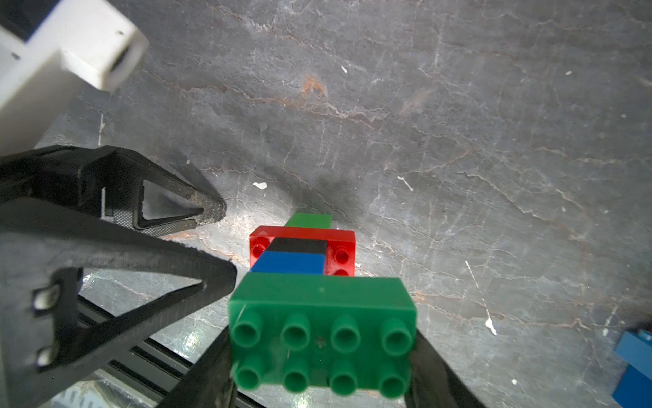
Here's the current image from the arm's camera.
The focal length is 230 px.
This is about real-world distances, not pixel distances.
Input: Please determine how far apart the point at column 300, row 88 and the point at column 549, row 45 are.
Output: 6.7 inches
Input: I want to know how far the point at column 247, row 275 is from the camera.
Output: 3.6 inches
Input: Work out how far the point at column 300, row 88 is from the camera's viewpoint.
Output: 6.8 inches
